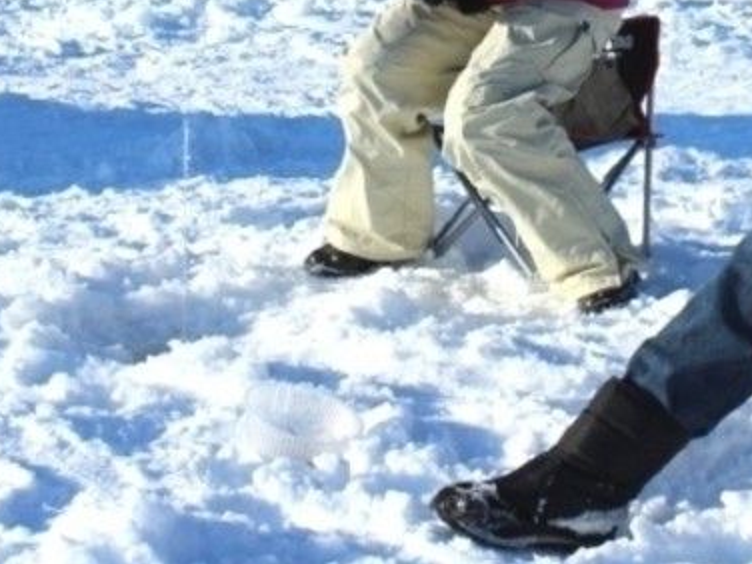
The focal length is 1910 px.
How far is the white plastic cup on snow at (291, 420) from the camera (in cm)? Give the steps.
Endpoints: (238, 418), (360, 428)
Real size ≈ 21.6 cm
Size in the image = √((360 − 238)² + (428 − 418)²) = 122 px
Depth = focal length × real size ÷ size in the image = 1910 × 21.6 ÷ 122 = 338.2 cm
